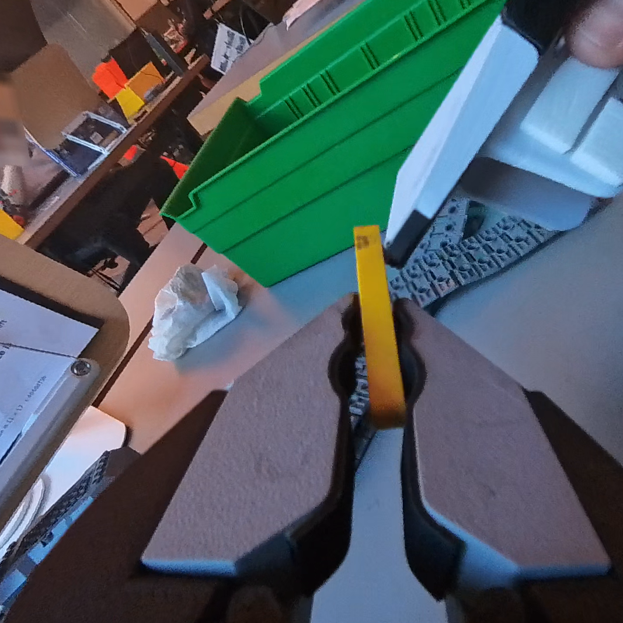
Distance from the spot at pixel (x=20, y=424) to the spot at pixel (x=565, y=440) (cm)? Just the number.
35.1
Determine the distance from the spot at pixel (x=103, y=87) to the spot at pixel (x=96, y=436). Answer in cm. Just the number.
556.7
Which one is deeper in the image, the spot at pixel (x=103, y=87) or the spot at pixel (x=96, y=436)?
spot at pixel (x=103, y=87)
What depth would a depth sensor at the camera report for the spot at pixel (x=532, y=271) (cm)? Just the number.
23.6
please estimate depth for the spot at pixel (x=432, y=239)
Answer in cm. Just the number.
29.6
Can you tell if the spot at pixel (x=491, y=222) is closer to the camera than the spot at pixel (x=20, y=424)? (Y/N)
Y.
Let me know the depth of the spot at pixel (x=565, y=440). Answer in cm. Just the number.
7.6
